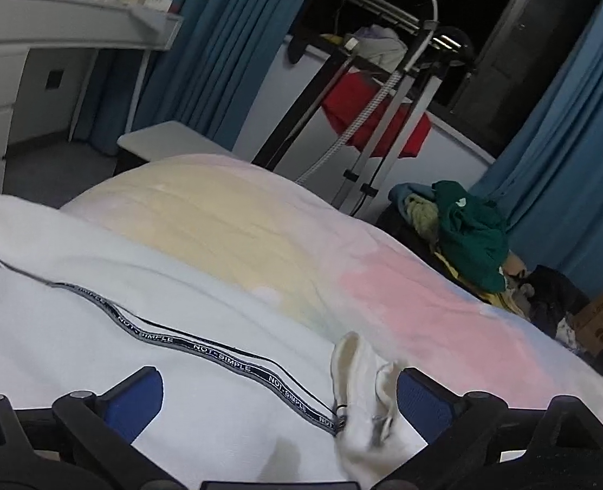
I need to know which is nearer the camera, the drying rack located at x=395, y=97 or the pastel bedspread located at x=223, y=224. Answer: the pastel bedspread
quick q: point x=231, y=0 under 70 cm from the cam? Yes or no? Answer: no
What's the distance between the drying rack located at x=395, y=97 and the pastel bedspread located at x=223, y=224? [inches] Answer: approximately 39.6 in
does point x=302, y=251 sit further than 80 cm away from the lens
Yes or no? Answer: no
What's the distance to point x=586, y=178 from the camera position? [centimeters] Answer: approximately 159.1 cm
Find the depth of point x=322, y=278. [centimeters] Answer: approximately 50.1 cm
